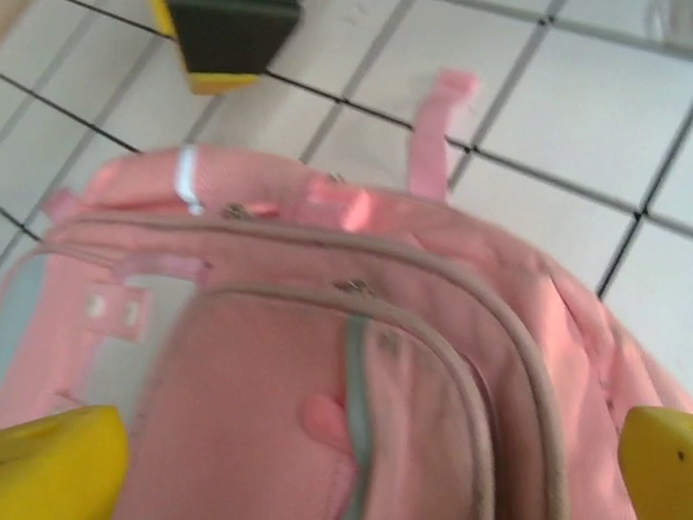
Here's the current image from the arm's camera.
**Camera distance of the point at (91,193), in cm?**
33.4

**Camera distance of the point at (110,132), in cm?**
42.2

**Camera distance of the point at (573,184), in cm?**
27.8

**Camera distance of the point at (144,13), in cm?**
45.9

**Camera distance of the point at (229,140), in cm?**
37.5

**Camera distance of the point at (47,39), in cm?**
49.8

